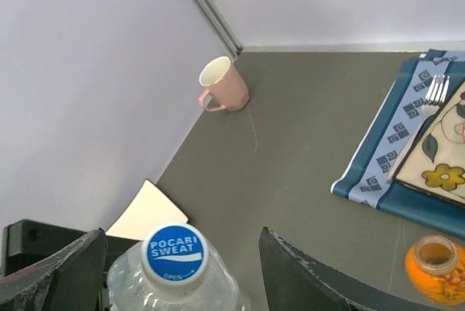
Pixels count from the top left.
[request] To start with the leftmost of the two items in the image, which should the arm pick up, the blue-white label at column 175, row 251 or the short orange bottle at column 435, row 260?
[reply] The blue-white label
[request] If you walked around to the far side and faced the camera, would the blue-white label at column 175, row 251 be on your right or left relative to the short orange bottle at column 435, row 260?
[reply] Right
